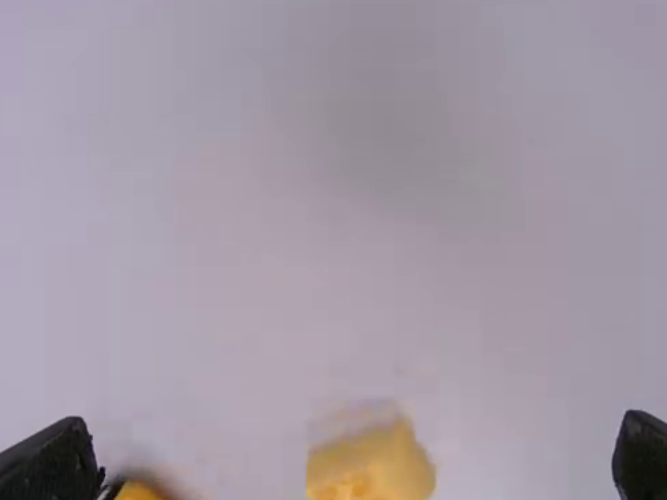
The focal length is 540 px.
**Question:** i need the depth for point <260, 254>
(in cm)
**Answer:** Roughly 20.8 cm.

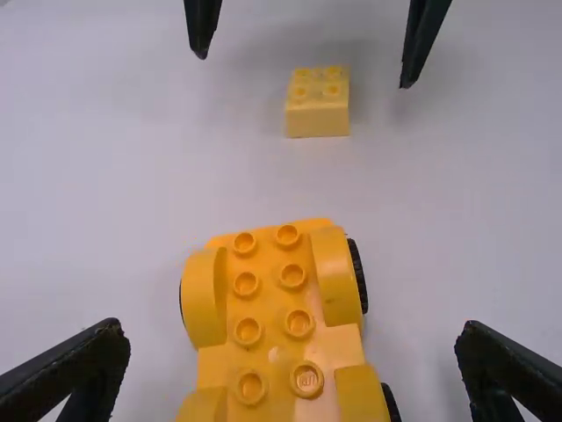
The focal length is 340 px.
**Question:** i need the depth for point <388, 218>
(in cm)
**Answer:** Roughly 14.9 cm.

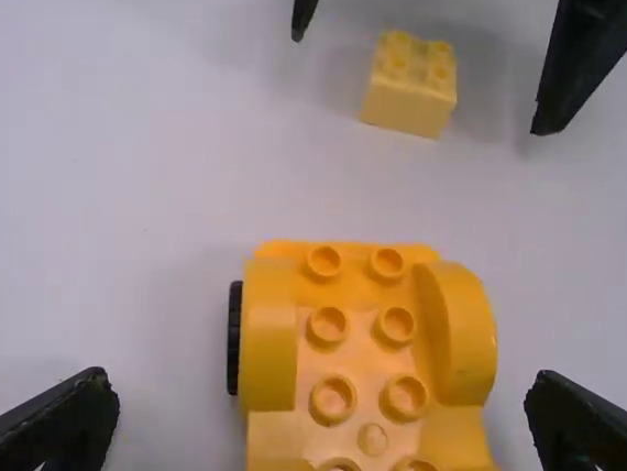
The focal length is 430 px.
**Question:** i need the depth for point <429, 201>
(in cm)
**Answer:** Roughly 15.3 cm.

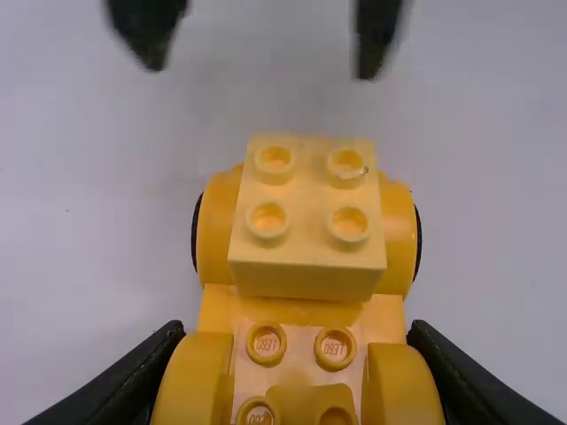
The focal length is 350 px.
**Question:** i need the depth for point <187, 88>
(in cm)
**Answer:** Roughly 15.7 cm.

